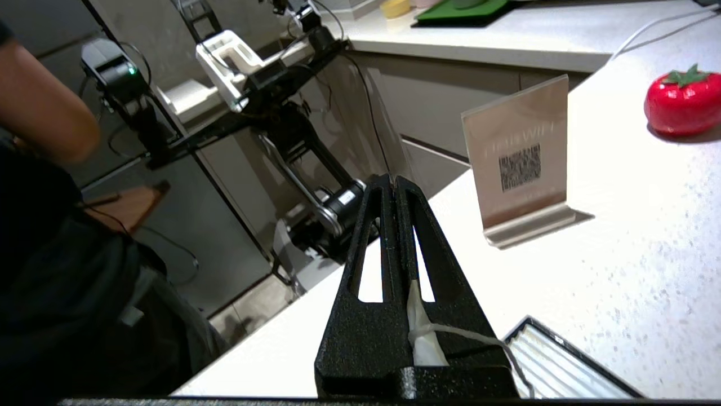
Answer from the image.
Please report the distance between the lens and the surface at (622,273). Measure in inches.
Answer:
Roughly 13.1 inches.
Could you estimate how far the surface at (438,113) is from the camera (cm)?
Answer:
Roughly 115.2 centimetres.
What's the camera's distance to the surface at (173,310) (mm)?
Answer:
Roughly 565 millimetres.
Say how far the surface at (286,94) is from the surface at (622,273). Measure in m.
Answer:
Roughly 0.996 metres.
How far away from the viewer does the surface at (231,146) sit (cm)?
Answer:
Roughly 147.4 centimetres.
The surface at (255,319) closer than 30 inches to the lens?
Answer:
No.
